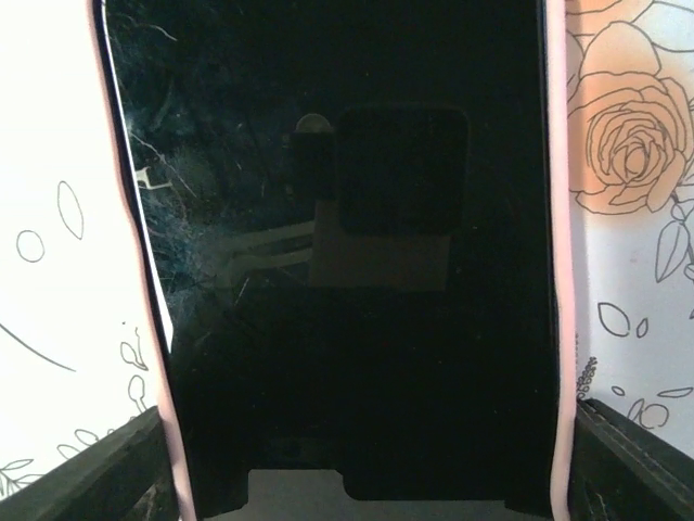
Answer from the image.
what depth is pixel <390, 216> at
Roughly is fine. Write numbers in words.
nine centimetres
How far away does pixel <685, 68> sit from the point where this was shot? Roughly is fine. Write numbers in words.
eight centimetres
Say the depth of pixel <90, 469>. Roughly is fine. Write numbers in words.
seven centimetres
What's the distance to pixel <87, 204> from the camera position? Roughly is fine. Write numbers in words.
nine centimetres
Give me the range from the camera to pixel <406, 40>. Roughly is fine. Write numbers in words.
eight centimetres
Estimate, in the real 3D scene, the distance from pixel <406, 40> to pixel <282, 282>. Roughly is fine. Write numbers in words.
five centimetres
